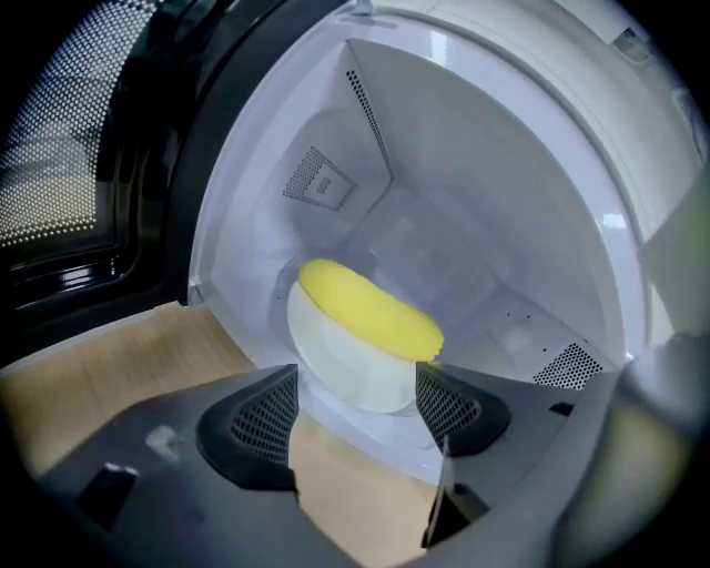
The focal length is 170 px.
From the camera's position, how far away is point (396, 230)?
28.4cm

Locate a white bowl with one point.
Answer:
(350, 372)

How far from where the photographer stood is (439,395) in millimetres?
62

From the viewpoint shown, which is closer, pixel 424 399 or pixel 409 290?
pixel 424 399

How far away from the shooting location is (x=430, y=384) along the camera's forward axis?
0.069m

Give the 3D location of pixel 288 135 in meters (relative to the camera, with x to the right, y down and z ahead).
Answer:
(-0.038, -0.082, 0.072)

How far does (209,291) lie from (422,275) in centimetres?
29.3

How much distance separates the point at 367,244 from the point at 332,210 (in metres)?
0.090

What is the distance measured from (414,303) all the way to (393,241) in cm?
11.8

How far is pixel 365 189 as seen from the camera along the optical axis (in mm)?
240

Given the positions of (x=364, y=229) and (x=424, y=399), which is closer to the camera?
(x=424, y=399)

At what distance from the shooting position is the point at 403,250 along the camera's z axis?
0.287 m

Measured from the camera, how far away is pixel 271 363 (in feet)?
0.334

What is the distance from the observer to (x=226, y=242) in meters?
0.097

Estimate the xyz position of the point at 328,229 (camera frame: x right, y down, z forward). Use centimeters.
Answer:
(-4.3, -8.3, 25.0)

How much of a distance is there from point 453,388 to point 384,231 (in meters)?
0.270

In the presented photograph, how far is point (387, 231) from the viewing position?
28.7 cm

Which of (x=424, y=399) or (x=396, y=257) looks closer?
(x=424, y=399)
